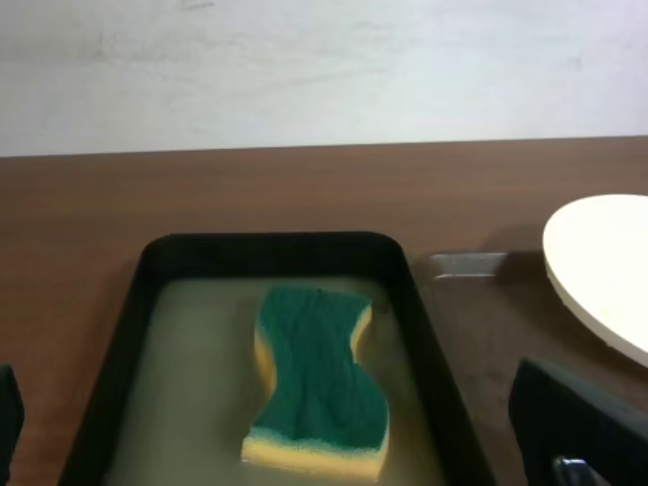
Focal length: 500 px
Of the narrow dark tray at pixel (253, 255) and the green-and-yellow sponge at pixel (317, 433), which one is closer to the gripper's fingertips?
the green-and-yellow sponge
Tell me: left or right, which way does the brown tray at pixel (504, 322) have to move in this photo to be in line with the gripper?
left
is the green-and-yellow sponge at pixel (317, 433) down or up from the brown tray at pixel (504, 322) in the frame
down
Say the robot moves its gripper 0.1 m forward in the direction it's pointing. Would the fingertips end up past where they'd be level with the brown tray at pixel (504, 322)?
nope
